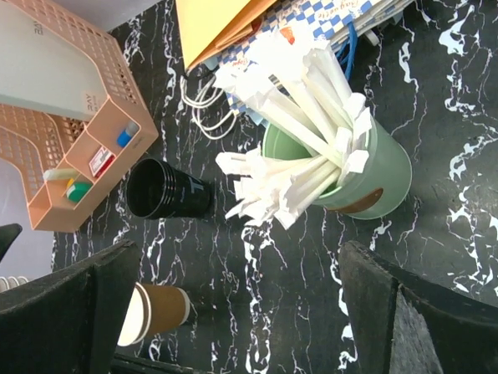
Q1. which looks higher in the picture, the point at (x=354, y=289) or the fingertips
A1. In the picture, the fingertips appear higher than the point at (x=354, y=289).

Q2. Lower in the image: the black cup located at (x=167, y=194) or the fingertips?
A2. The fingertips are lower in the image.

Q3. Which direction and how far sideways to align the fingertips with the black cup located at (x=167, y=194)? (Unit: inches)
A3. From here, 4 in to the left.

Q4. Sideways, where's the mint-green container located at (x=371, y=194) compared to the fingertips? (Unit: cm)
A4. About 12 cm to the right, I think.

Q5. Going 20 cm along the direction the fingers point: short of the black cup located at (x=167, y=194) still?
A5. Yes.

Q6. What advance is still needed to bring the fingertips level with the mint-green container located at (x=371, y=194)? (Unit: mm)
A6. 147 mm.

